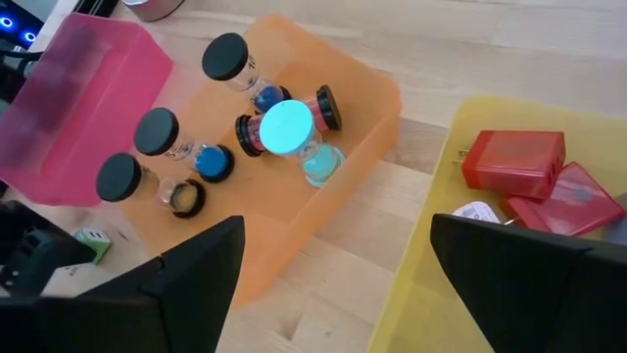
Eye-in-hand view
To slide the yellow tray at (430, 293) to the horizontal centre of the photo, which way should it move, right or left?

left

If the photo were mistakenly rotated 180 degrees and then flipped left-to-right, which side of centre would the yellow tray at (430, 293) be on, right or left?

right

